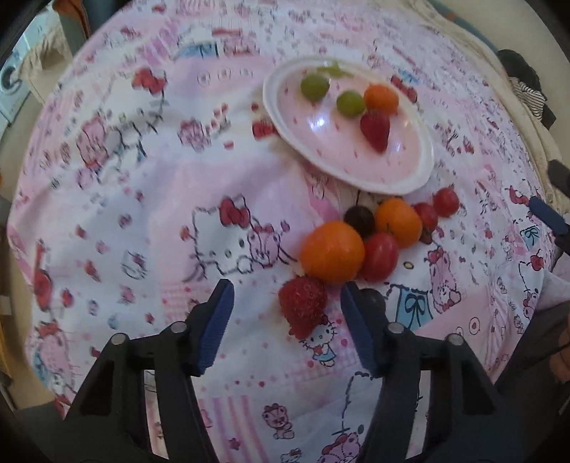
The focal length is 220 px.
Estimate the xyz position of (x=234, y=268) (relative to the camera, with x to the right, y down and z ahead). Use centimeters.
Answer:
(-3.4, 2.6, 14.0)

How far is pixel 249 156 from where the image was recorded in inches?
6.37

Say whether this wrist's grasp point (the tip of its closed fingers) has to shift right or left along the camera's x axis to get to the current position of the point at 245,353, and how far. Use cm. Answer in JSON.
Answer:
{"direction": "left", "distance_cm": 2.6}

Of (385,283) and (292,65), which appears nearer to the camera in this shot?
(385,283)

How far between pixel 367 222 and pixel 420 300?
7.9cm

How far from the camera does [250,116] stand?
7.06 inches

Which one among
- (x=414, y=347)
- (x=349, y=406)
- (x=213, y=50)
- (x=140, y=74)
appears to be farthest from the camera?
(x=213, y=50)

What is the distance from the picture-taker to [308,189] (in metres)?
0.168

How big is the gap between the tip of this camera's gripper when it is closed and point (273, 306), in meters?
0.020

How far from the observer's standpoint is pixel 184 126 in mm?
168

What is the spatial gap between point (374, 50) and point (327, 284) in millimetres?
391

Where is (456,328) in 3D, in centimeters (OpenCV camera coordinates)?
(16.1, 9.5, 14.4)

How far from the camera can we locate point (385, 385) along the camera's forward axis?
0.048 meters

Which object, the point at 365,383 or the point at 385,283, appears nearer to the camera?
the point at 365,383

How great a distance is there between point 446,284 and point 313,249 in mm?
144

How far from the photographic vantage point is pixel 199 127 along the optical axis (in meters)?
0.173

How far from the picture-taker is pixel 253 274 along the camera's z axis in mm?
142

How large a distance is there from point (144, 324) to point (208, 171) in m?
0.116

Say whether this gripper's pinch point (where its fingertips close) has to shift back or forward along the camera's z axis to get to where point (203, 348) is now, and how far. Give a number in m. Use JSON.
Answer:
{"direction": "back", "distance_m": 0.064}

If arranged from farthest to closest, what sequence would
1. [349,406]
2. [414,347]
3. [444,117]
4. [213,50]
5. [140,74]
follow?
[444,117] → [213,50] → [140,74] → [349,406] → [414,347]

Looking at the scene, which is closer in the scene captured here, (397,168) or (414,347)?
(414,347)

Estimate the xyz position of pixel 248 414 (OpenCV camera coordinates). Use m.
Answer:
(-0.022, 0.107, 0.091)

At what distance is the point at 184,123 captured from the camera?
168 millimetres

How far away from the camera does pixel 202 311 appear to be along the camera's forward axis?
83 mm

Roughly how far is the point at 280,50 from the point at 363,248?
0.828 feet

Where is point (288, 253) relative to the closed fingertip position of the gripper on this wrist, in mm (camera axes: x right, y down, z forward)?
(2, -17, 22)

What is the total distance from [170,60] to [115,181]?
157 mm
